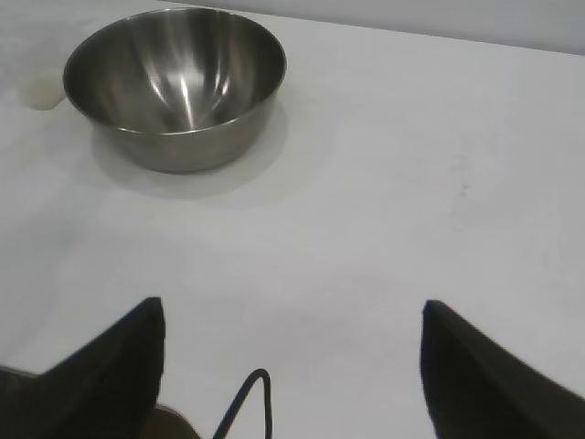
depth from camera for the spot at (24, 132)
[metres]
0.506 metres
depth from camera for the spot at (297, 113)
[metres]
0.534 metres
depth from camera for the spot at (234, 335)
[metres]
0.356 metres
depth from camera for the spot at (413, 388)
[metres]
0.331 metres
depth from camera for the spot at (283, 147)
[metres]
0.495 metres
